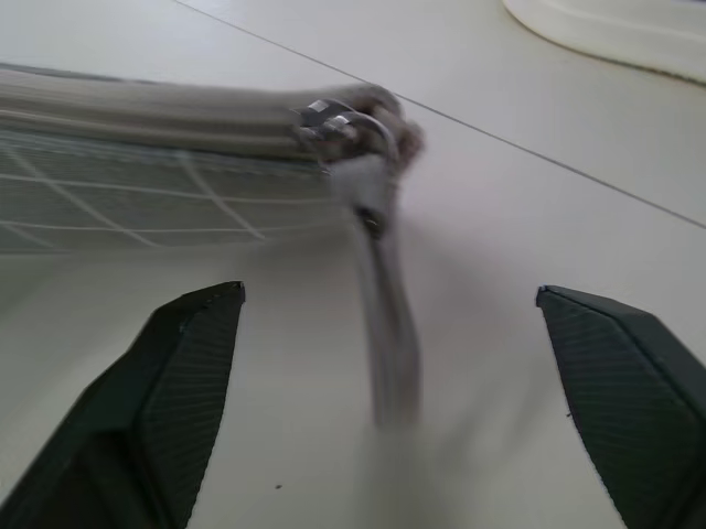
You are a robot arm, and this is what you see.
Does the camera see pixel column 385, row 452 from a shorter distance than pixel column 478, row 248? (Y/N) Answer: Y
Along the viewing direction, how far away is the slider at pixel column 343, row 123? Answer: Around 93 millimetres
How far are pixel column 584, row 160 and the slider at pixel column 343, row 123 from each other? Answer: Around 150 millimetres
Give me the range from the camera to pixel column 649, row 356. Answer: Around 65 millimetres
